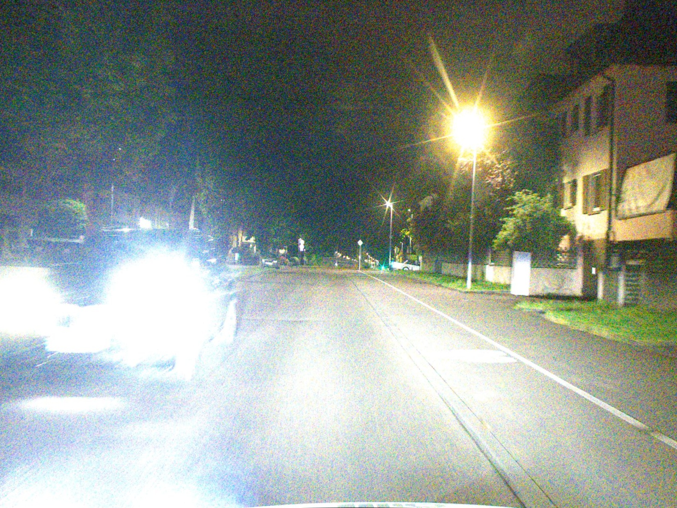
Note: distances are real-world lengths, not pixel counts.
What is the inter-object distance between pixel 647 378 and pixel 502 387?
6.70 feet

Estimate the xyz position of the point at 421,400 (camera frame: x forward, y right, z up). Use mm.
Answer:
(7086, 866, -1452)

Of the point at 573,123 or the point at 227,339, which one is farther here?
the point at 573,123

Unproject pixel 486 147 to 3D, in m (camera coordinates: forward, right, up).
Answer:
(29.01, 6.31, 4.33)

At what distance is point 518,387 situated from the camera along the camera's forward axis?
7.67 meters

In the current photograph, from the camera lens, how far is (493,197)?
3445 centimetres

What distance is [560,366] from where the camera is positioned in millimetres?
9093

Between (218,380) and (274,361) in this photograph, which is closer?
(218,380)

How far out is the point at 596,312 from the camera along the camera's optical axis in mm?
15575

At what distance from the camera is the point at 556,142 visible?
89.0 feet

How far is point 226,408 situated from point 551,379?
12.8 ft

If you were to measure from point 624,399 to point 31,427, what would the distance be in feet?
18.9

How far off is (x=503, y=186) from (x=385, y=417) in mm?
23680

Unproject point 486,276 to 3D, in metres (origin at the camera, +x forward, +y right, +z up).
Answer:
(33.50, 7.32, -1.06)

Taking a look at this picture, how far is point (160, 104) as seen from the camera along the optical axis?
16201mm

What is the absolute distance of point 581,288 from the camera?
86.1ft

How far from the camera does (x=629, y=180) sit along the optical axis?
22.6 meters

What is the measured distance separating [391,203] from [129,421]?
58.5m

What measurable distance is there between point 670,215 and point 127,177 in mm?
14891

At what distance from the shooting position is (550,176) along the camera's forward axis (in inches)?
1135

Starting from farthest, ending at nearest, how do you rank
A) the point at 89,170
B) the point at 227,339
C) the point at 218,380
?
the point at 89,170
the point at 227,339
the point at 218,380

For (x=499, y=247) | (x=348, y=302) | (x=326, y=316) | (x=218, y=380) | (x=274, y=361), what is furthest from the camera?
(x=499, y=247)

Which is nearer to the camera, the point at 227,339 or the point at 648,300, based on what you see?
the point at 227,339
